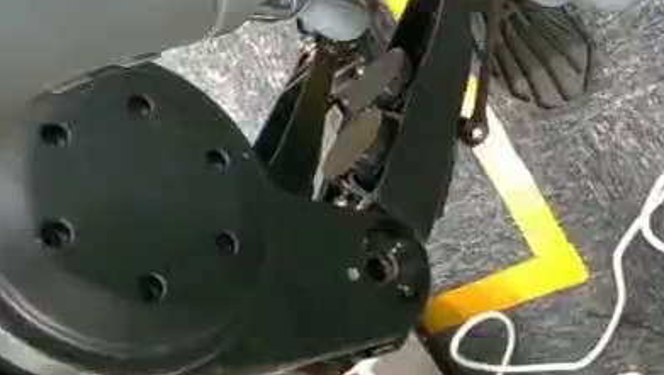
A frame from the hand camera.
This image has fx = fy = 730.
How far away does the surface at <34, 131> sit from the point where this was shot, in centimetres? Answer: approximately 25 cm
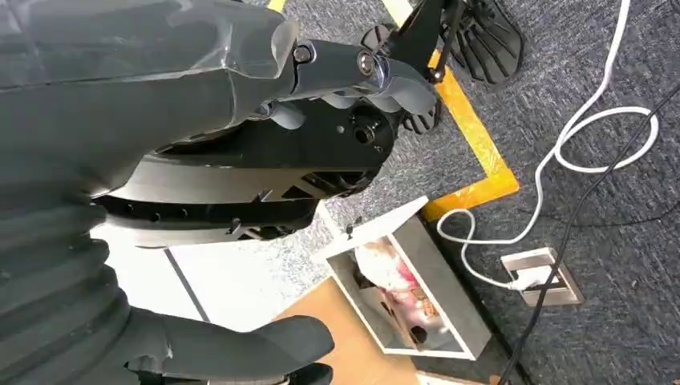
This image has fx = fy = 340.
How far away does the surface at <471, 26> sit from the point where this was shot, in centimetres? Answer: approximately 57 cm
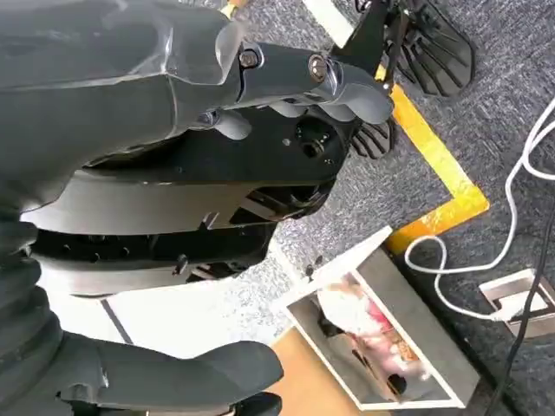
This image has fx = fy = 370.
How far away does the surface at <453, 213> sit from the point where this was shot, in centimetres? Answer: approximately 69 cm
